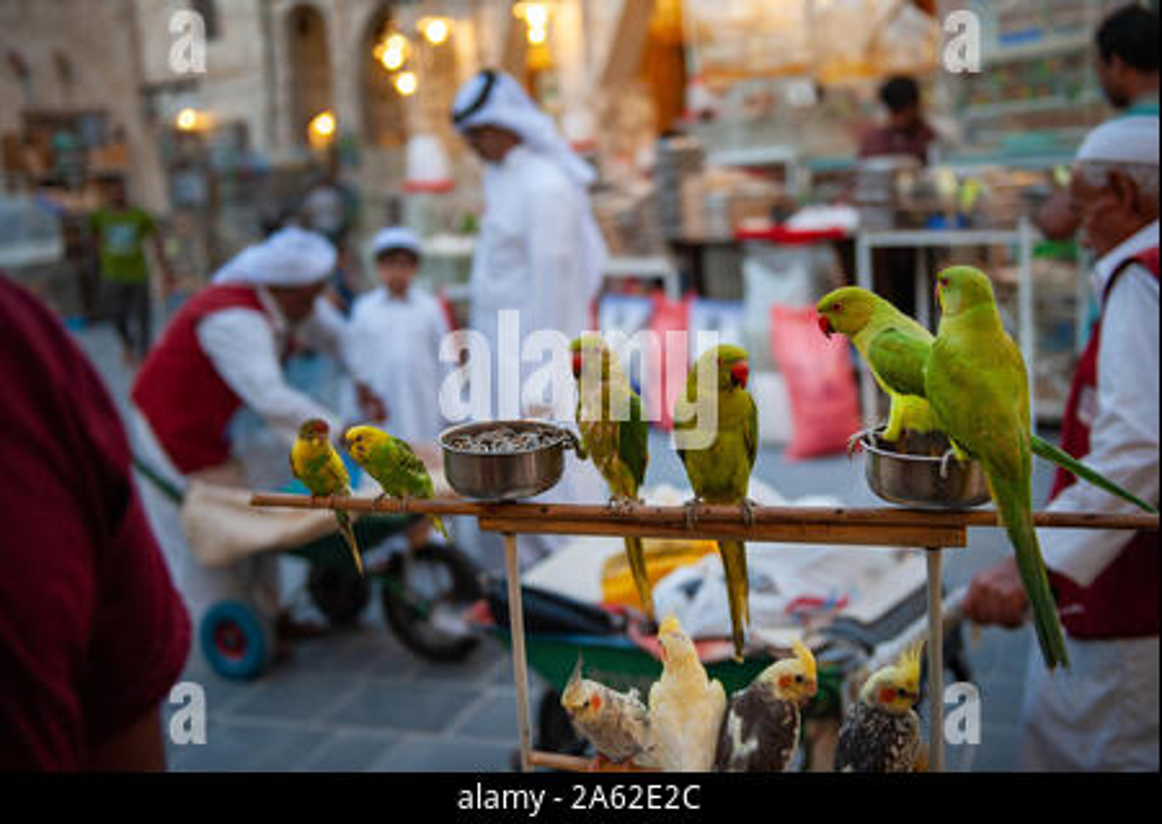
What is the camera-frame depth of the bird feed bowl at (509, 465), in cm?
115.9
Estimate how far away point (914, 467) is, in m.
1.040
